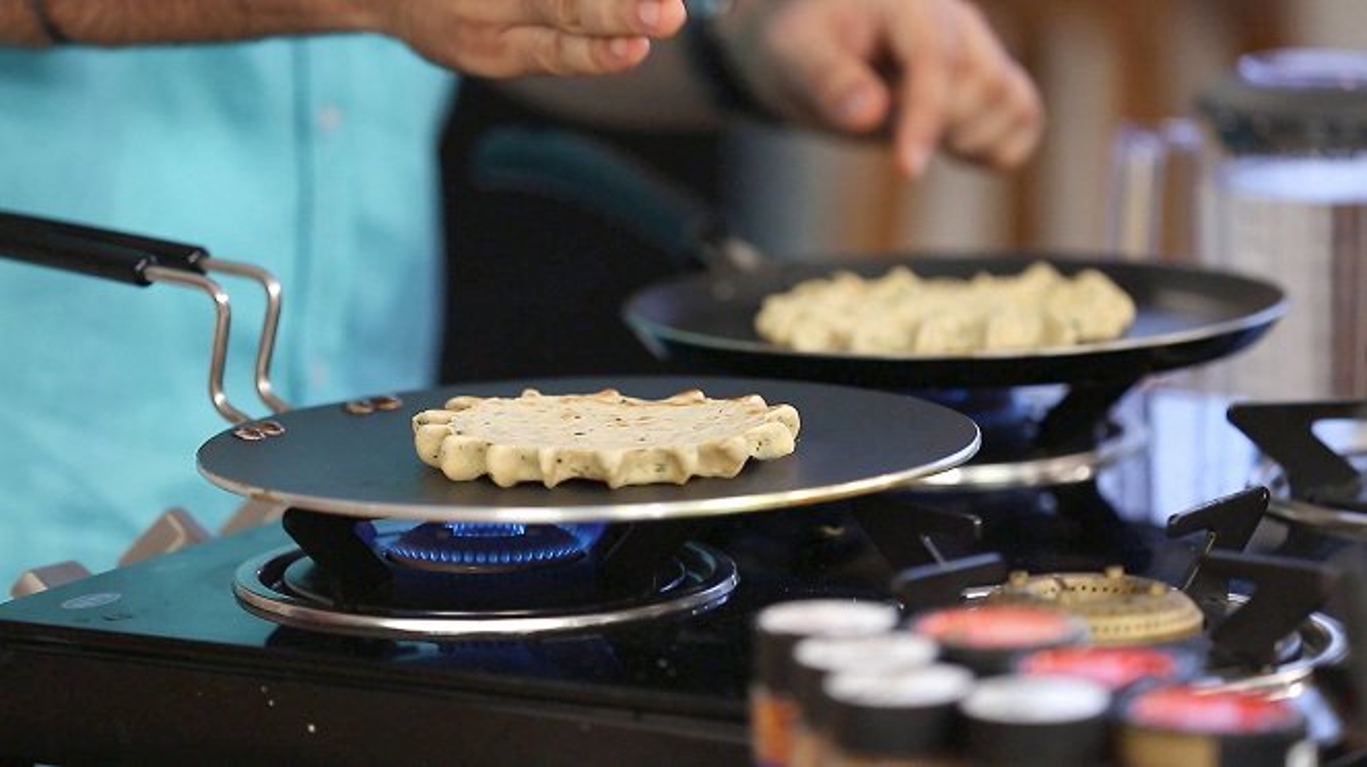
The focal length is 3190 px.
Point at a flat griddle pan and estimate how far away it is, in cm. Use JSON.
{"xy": [415, 489], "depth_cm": 111.0}
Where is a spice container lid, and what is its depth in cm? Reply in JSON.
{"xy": [1112, 664], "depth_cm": 93.1}
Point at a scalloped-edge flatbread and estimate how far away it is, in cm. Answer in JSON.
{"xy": [603, 436], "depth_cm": 115.1}
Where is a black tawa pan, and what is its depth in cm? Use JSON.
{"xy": [747, 277], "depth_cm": 163.6}
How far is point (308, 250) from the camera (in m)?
1.757
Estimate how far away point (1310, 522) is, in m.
1.241
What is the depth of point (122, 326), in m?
1.644
